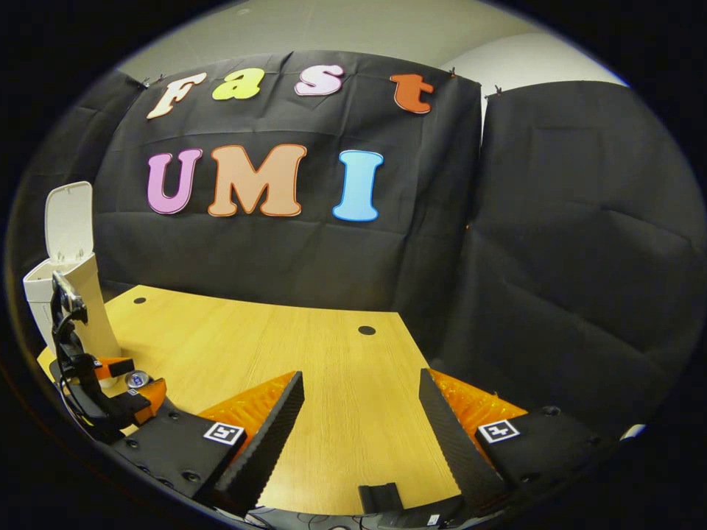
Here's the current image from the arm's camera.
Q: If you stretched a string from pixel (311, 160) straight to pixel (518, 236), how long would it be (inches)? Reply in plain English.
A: Measured point to point, pixel (311, 160) and pixel (518, 236) are 30.1 inches apart.
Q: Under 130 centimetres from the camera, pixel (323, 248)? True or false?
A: true
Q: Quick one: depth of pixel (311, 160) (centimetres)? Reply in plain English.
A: Pixel (311, 160) sits 79.0 centimetres from the camera.
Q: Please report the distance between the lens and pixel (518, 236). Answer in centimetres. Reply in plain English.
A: In camera coordinates, pixel (518, 236) has a depth of 66.9 centimetres.
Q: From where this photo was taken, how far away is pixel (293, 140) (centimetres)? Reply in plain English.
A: Pixel (293, 140) has a depth from the camera of 76.8 centimetres.
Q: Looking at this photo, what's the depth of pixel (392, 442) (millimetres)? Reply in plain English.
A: The distance between the lens and pixel (392, 442) is 299 millimetres.
